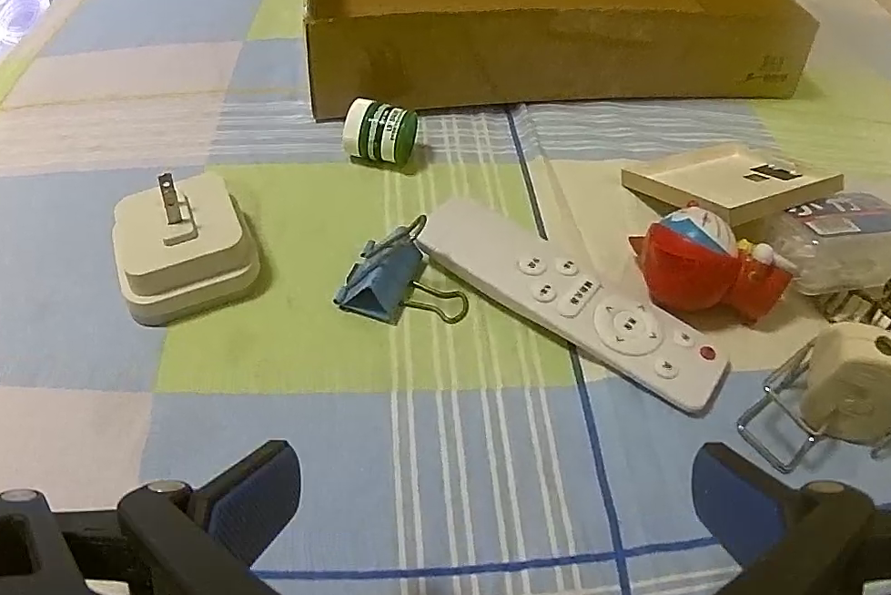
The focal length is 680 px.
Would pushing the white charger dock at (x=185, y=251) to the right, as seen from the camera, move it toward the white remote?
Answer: Yes.
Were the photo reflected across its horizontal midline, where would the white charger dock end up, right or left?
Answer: Left.
